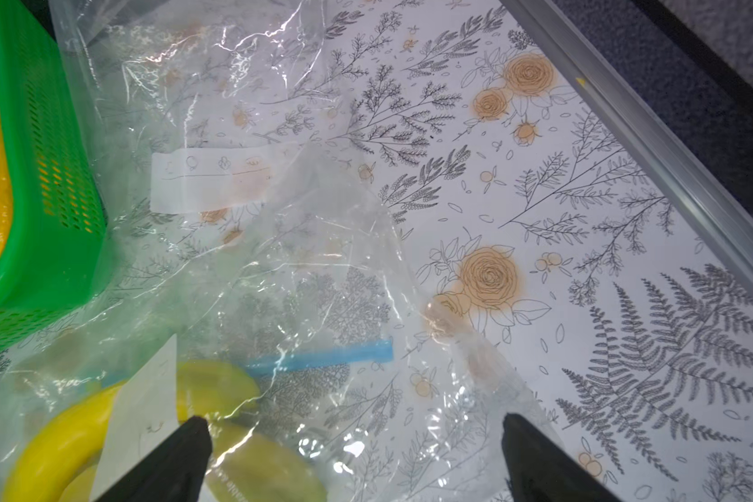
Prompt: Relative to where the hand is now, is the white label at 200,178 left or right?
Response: left

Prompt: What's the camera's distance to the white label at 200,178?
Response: 29.1 centimetres

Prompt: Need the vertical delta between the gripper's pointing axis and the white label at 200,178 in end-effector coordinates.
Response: up 2.2 centimetres

